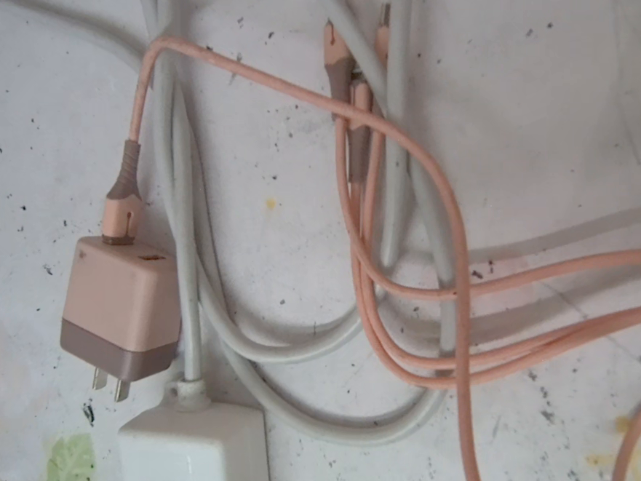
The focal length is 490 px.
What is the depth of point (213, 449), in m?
0.176
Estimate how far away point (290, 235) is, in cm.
18.9
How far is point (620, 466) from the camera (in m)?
0.147
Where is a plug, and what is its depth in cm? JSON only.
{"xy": [118, 335], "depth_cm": 19.0}
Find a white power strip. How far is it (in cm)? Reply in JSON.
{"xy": [191, 455], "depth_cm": 17.9}
